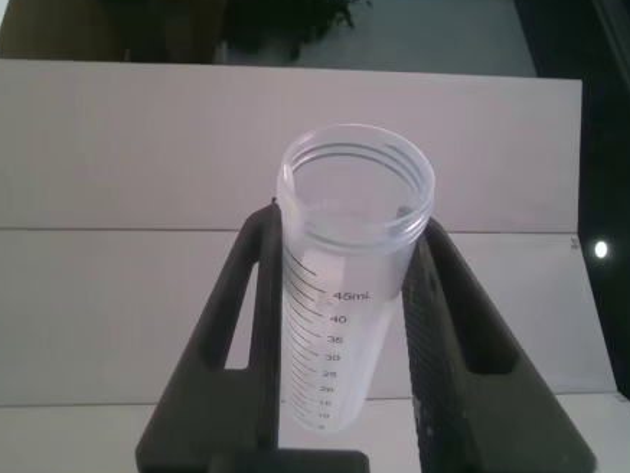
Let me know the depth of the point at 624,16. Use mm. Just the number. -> 3099
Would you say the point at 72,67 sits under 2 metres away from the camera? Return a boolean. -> True
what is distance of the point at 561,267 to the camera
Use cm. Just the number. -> 123.1
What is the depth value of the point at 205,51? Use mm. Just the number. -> 3208
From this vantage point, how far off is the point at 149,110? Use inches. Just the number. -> 44.0
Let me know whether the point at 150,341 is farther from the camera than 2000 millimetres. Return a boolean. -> False
